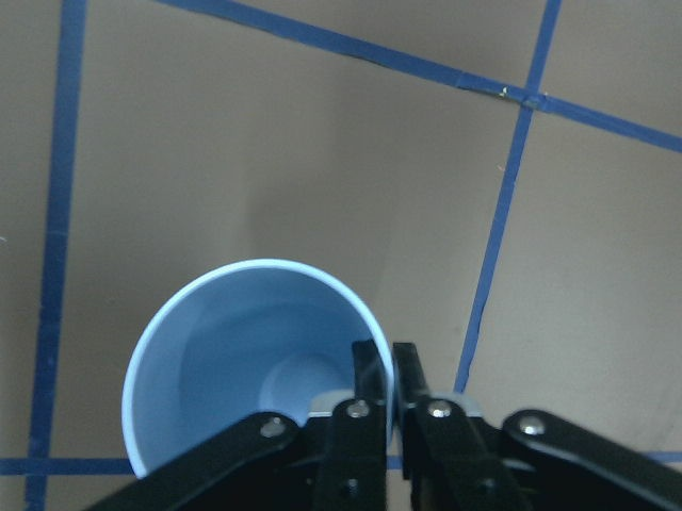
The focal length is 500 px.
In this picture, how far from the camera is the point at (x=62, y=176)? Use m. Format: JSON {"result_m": 0.206}
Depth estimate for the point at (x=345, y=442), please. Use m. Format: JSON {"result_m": 0.098}
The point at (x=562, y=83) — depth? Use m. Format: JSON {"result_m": 0.282}
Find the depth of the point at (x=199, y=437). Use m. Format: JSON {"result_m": 0.174}
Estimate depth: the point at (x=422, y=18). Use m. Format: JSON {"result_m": 0.244}
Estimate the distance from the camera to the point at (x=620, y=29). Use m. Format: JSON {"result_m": 0.288}
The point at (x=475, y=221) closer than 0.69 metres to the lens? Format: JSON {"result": true}
